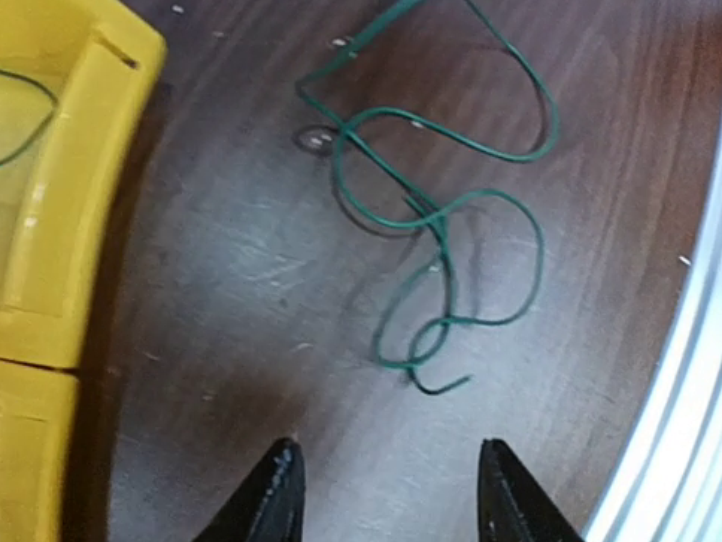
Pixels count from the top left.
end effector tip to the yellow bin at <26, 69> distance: 20.8 cm
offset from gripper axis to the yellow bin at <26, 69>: left: 15.7 cm, up: 6.8 cm
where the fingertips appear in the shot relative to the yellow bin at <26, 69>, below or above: below
